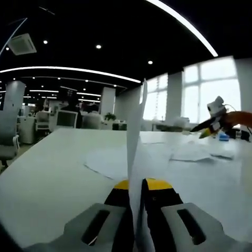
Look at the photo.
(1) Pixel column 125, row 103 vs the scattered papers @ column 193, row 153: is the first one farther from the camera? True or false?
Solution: True.
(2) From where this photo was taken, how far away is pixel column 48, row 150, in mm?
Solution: 308 mm.
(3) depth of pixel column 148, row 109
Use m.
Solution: 4.414 m.
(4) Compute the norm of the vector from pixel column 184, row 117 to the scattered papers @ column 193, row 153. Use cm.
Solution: 235.5 cm.
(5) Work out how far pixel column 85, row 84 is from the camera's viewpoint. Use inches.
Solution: 241.5 in.
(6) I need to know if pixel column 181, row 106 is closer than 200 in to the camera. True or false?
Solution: True.
